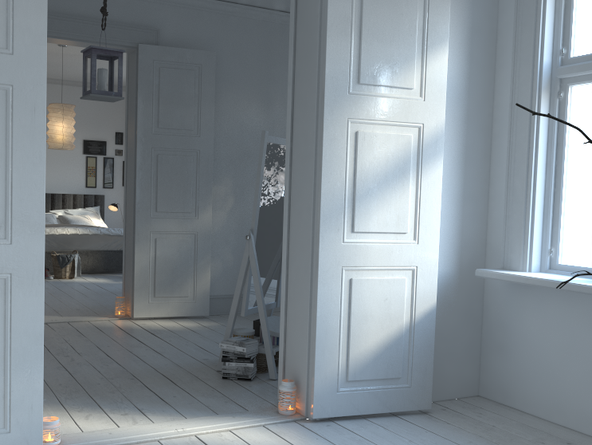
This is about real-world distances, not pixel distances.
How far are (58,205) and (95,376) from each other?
7.42m

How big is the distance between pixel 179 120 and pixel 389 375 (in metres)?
3.38

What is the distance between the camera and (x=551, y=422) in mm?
3592

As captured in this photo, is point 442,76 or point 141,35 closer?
point 442,76

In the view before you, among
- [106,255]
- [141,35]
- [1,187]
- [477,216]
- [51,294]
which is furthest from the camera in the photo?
[106,255]

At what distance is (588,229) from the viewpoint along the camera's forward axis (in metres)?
3.53

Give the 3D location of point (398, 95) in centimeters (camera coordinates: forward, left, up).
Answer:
(352, -51, 63)

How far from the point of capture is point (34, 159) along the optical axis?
8.97 ft

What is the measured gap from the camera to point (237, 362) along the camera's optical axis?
13.7 feet

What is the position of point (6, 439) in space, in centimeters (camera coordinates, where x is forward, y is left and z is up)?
(272, 113, -85)

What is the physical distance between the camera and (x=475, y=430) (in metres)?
3.41

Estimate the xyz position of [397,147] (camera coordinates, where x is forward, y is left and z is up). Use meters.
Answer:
(3.52, -0.51, 0.37)

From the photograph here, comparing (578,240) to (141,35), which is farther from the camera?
(141,35)

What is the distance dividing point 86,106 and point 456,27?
28.3 ft

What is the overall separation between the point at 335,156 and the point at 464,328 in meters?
1.32

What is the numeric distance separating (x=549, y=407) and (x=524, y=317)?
471 mm

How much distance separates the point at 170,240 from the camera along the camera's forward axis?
6135 millimetres

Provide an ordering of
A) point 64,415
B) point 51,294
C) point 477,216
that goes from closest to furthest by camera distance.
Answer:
point 64,415, point 477,216, point 51,294

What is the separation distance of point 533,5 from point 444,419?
2.16 m

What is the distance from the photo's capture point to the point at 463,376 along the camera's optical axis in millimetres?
3985

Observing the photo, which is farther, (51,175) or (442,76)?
(51,175)

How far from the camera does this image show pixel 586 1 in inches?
141

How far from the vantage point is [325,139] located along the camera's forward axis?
3.39 meters
